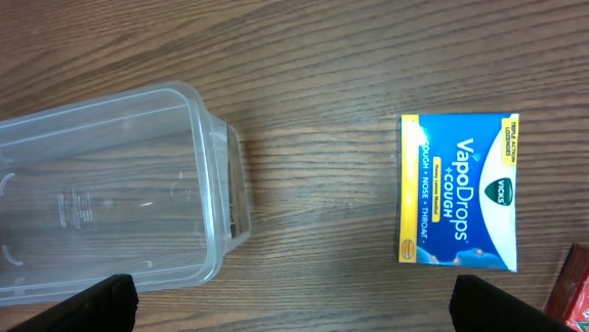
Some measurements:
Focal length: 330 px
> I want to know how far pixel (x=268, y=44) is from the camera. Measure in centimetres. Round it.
31 cm
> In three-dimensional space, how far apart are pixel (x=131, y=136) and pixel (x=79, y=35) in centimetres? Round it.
14 cm
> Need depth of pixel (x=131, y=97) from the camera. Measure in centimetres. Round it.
22 cm
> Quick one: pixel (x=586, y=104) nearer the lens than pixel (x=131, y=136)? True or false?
true
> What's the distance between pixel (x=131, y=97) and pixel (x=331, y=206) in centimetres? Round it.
18 cm
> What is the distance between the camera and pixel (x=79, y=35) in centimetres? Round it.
35 cm
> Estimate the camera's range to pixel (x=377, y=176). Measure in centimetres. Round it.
28 cm
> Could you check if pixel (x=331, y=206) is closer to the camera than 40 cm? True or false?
true
